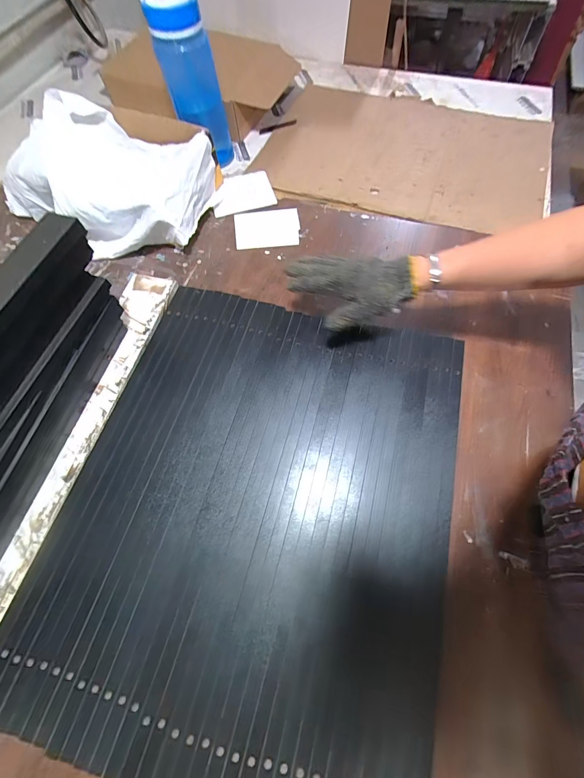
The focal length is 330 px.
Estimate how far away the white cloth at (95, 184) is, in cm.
64.4
